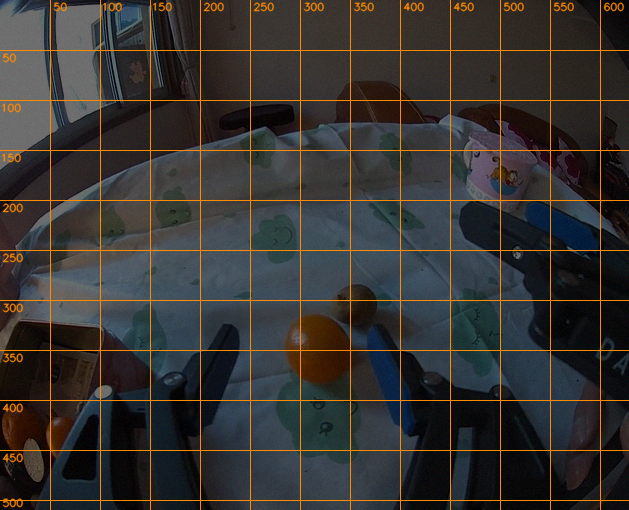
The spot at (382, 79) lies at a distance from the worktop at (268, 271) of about 2.368 m.
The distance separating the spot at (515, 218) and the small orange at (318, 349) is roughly 0.108 m.
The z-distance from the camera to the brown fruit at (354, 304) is 0.149 m.
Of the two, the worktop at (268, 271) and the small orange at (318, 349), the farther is the worktop.
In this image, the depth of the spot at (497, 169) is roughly 0.234 m.
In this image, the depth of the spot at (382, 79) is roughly 1.820 m.
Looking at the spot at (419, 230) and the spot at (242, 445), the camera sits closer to the spot at (242, 445).
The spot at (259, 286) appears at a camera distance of 0.187 m.
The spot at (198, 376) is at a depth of 0.070 m.
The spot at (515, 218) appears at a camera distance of 0.076 m.
